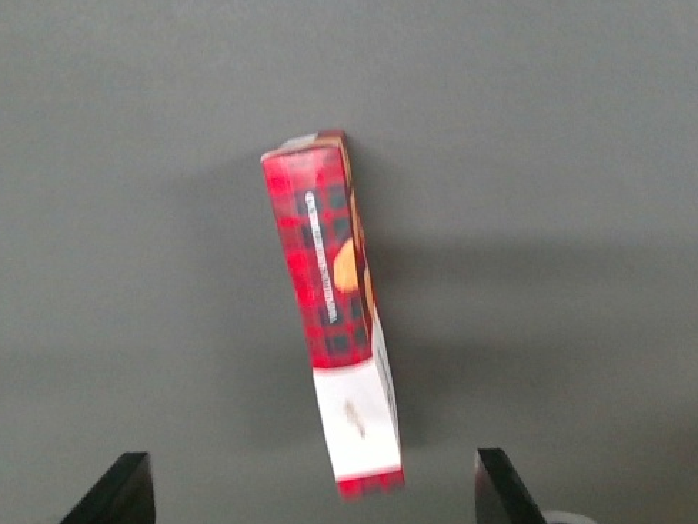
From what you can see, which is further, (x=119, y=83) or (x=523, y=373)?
(x=523, y=373)

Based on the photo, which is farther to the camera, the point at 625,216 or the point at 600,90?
the point at 625,216

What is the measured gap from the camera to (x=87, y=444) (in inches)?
17.17

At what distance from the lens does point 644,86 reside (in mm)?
365

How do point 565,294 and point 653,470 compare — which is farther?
point 653,470

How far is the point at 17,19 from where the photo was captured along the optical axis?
35.0 cm

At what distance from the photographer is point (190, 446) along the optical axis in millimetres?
438

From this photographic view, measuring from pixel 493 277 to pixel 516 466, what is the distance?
6.49 inches

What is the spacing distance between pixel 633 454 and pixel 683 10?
330 millimetres

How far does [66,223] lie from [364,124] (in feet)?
0.716

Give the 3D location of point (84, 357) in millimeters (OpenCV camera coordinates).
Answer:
(-199, 72, 415)

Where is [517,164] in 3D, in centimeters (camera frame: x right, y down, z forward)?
(11.5, -6.6, 37.9)

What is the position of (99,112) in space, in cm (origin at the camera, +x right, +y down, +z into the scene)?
(-16.4, -9.9, 36.6)

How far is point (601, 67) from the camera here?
0.362 meters

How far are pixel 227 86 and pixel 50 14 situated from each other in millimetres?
116

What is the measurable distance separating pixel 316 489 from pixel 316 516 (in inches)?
1.06

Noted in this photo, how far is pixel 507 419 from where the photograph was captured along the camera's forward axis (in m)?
0.434

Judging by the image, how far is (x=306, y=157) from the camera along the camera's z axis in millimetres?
277

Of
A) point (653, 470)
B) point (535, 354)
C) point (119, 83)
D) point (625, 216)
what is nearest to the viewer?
point (119, 83)

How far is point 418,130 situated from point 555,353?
0.198 m

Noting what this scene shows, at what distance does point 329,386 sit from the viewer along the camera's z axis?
1.065ft

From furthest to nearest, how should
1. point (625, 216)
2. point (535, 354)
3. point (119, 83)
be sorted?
point (535, 354) > point (625, 216) > point (119, 83)

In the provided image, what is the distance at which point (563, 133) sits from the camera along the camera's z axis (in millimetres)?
373
